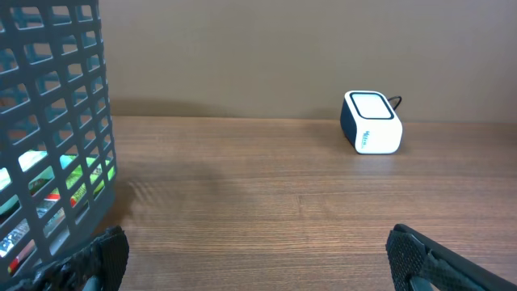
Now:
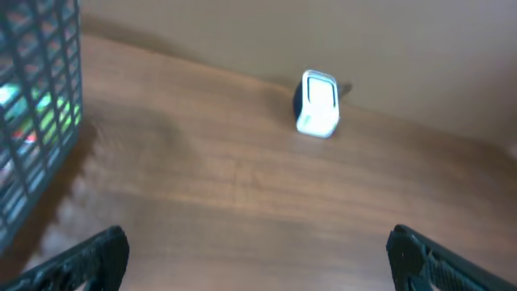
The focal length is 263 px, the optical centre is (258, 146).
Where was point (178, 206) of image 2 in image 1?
[236, 257]
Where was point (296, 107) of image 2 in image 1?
[347, 132]
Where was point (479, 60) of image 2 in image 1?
out of view
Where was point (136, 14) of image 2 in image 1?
[166, 85]
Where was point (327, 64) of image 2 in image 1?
[365, 82]
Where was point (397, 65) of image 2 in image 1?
[445, 61]
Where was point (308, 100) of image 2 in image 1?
[360, 116]
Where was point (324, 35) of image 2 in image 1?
[353, 53]
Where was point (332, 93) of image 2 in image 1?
[384, 103]
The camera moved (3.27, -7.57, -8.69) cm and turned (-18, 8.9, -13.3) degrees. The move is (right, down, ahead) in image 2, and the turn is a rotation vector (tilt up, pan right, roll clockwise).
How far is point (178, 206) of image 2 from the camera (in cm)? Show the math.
In image 1: (236, 257)
Lens distortion: small
Corrected for the turn = (236, 257) rotated by (18, -8.9, 13.3) degrees = (182, 159)
Parallax in y = 159 − 206 = -47 px
Pixels from centre = 159 − 146 = 13 px
Depth = (focal length × move down − pixels from centre × move ahead) / parallax = (263 × (-7.57) − 13 × (-8.69)) / (-47) = (-1990.91 − (-112.97)) / (-47) = -1877.94 / (-47) = 40.0 cm
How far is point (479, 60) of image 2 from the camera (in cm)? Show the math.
In image 1: out of view, so can't triangulate
Estimated depth ≈ 64.3 cm
